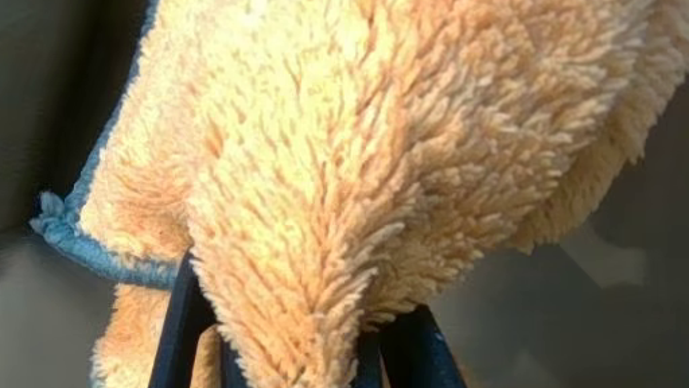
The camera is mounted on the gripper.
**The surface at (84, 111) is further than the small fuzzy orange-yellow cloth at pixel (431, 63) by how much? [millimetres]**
219

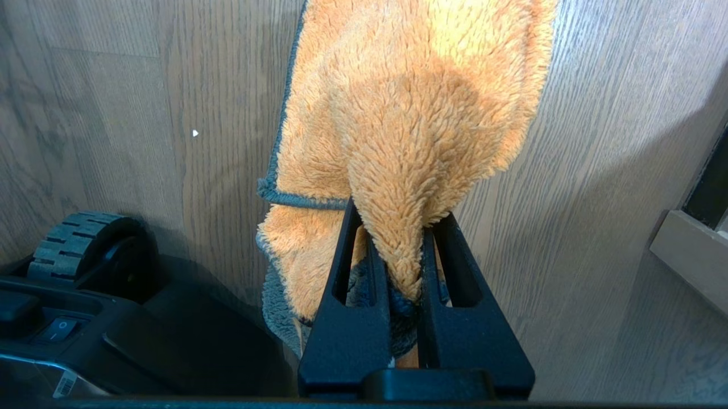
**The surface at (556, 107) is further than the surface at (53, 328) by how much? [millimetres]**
55

